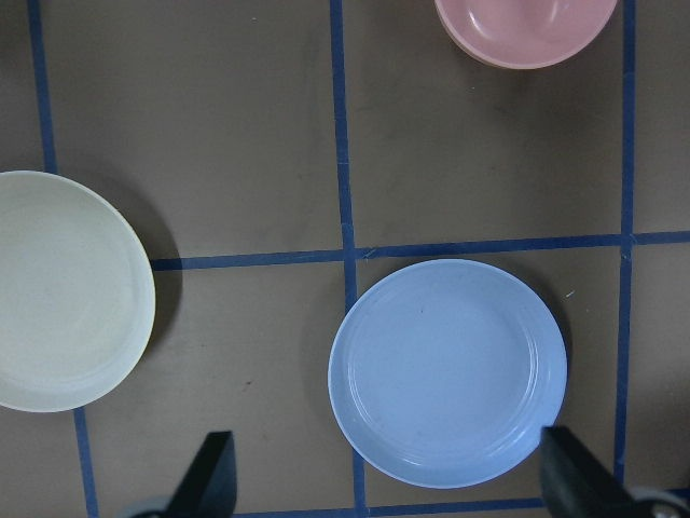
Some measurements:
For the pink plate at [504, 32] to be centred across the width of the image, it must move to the left.
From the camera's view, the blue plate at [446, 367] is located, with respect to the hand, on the right.
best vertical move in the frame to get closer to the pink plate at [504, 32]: up
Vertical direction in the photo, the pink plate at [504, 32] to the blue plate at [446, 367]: down.
